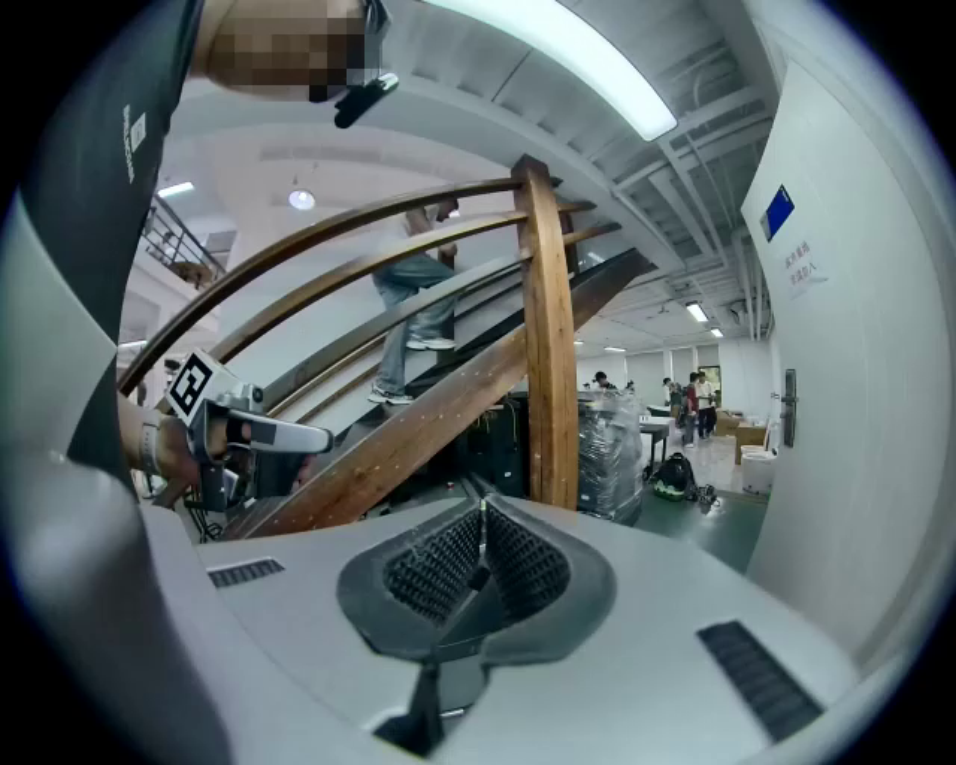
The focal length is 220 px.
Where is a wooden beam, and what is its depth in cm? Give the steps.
Location: (553, 365)
Edge pixels: (527, 333), (572, 331)
Span in pixels = sqrt((572 - 527)^2 + (333 - 331)^2) = 45 px
Actual span: about 19.3 cm
Depth = focal length * actual span / span in pixels = 220 * 19.3 / 45 = 94.4 cm
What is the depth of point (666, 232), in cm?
162.3
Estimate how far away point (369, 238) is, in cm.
178.3
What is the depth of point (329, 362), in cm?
55.2
